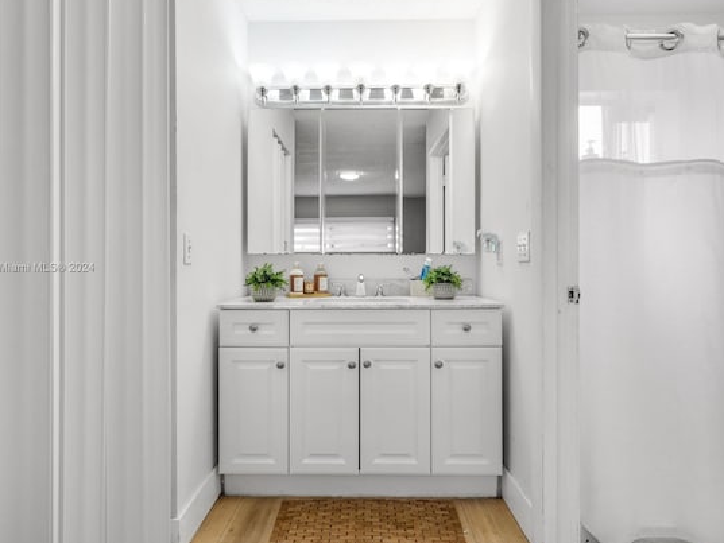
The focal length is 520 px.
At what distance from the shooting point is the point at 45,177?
79 centimetres

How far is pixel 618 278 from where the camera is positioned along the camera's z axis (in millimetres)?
1878

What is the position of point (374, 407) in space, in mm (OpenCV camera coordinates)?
(51, 580, 2241)

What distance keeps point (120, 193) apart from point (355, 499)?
5.51 ft

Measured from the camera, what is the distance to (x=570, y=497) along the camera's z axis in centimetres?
176

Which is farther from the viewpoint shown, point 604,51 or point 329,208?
point 329,208

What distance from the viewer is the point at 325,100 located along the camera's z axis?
2841 mm

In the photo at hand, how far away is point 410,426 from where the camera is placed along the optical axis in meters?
2.24

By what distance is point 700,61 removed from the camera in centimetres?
188

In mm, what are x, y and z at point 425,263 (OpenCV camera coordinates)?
(338, -44, 2818)

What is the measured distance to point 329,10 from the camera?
280cm

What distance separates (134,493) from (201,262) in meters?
1.04

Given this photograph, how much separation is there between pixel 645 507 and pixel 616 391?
425 mm

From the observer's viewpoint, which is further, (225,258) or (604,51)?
(225,258)

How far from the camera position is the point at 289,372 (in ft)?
7.36

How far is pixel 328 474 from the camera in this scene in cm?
227

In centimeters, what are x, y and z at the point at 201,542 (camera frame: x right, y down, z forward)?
(-58, 98, 190)

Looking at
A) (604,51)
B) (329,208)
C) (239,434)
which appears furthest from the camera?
(329,208)

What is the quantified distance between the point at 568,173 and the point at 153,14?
1.38 meters

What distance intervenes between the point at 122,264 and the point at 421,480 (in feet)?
5.43

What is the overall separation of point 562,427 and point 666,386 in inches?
17.3

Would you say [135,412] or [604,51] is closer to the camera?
[135,412]

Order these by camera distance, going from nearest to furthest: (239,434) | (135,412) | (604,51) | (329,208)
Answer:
(135,412), (604,51), (239,434), (329,208)
